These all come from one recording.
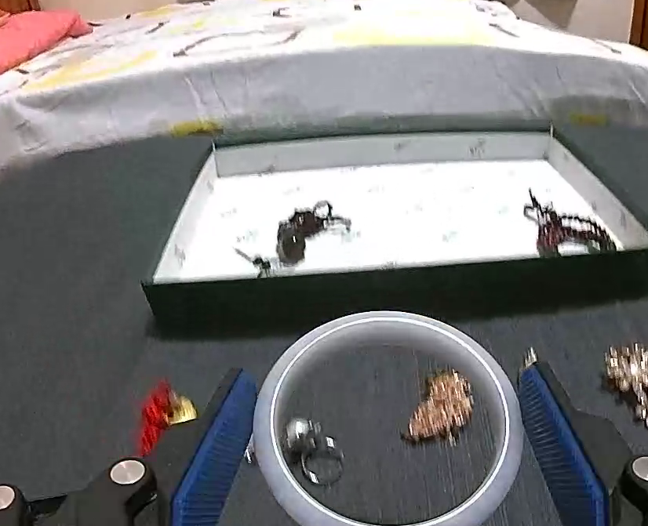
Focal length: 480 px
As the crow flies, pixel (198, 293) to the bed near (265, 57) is 18 inches.
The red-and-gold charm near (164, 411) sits 9 inches from the camera.
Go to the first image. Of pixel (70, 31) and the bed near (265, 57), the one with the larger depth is pixel (70, 31).
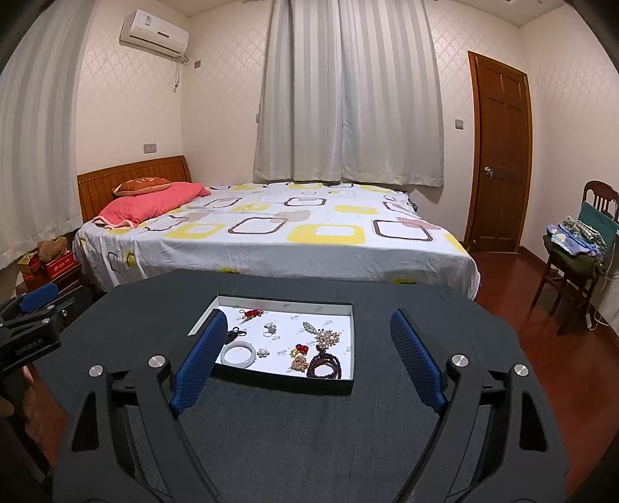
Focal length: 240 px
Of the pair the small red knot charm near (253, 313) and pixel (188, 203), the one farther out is pixel (188, 203).
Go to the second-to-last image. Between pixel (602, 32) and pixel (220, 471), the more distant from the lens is pixel (602, 32).
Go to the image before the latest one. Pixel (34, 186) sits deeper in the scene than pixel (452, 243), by 8 inches.
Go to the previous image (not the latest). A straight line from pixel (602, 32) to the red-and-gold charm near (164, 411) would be 95 inches long.
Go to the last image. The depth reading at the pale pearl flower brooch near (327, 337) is 18 inches.
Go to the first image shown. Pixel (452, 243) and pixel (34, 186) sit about 20 inches from each other.
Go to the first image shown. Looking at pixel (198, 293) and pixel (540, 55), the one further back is pixel (540, 55).
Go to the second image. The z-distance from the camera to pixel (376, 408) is 12 inches.
